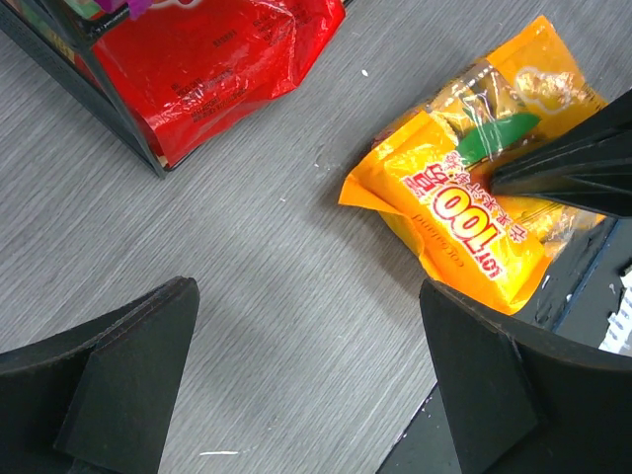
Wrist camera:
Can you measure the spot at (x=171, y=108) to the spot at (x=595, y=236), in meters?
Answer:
Approx. 0.353 meters
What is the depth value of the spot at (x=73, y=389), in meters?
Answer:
Approx. 0.072 meters
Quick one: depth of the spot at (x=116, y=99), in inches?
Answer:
Approx. 5.0 inches
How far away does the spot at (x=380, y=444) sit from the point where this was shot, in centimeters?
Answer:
Approx. 27.5 centimeters
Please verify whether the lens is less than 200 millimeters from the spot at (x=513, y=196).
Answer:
No
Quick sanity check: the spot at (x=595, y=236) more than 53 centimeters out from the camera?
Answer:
No
